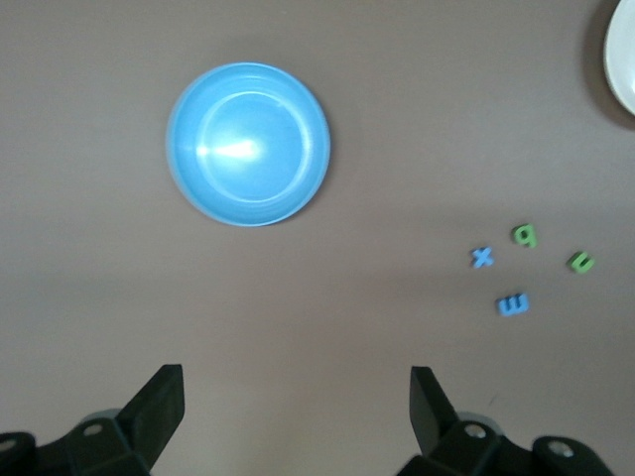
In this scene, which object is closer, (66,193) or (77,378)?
(66,193)

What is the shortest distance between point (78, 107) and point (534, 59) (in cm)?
58.3

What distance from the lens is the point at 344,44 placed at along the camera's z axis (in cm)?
47.7

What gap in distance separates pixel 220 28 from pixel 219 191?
20.3 cm

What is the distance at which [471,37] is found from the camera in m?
0.47

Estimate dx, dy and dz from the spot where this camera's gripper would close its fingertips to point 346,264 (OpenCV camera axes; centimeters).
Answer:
(4.6, -3.2, 35.9)

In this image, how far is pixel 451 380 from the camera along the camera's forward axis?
54.8 cm

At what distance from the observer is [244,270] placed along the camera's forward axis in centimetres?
52.5

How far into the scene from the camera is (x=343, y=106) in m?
0.49

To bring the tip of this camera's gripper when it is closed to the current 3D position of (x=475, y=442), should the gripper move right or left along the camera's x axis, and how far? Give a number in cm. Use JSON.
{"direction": "right", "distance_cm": 5.1}

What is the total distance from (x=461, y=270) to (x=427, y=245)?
0.06 meters

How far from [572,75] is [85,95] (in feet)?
2.04

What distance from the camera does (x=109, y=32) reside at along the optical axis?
478mm

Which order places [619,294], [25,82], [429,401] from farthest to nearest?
[619,294] > [25,82] > [429,401]

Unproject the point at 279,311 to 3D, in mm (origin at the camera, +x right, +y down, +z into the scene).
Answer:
(-57, 97, 534)

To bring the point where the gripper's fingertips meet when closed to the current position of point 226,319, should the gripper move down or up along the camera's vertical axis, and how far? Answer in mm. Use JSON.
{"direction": "down", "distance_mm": 46}

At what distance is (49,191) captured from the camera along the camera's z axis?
0.51 metres

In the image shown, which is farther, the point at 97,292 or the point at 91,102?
the point at 97,292

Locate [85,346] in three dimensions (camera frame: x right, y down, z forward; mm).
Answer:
(-336, 149, 545)

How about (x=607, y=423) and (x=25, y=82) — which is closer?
(x=25, y=82)

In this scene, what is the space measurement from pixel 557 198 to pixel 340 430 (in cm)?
44.3

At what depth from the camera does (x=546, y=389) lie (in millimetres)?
549

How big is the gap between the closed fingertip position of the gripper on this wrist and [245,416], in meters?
0.45

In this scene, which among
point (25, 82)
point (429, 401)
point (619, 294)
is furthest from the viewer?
point (619, 294)

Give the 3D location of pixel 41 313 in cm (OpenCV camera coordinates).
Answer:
(-39.5, 10.1, 53.8)

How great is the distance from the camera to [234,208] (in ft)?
1.64

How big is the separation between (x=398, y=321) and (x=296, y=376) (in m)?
0.17
